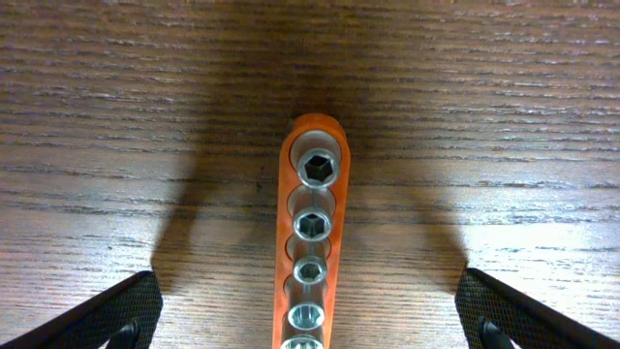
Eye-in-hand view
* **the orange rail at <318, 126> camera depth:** 6.9 centimetres.
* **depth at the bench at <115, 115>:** 8.0 centimetres.
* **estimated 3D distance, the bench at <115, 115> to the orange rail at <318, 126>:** 5.3 centimetres.
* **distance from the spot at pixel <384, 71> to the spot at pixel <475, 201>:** 4.5 centimetres.
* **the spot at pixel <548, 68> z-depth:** 7.4 centimetres.
